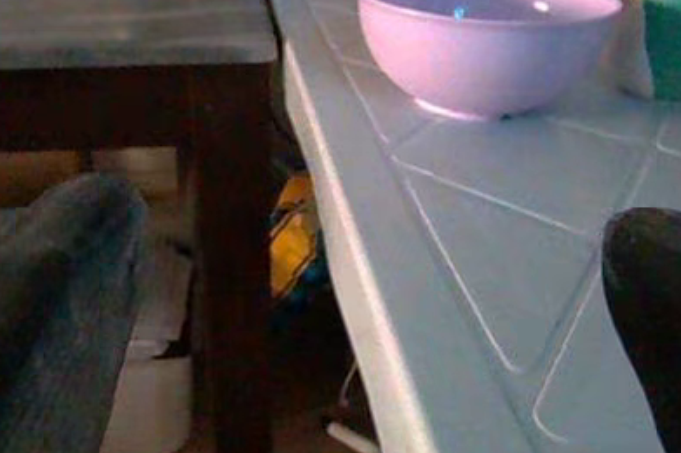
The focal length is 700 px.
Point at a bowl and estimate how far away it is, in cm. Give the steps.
Position in the image: (483, 44)
Edge pixels: (368, 43), (605, 43)
Size in pixels = 605 − 368 = 237 px
Physical size ≈ 12.2 cm
Distance from the camera = focal length × physical size / size in pixels = 700 × 12.2 / 237 = 36.0 cm
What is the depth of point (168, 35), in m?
0.526
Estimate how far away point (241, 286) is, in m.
0.657
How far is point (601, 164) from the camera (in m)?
0.342
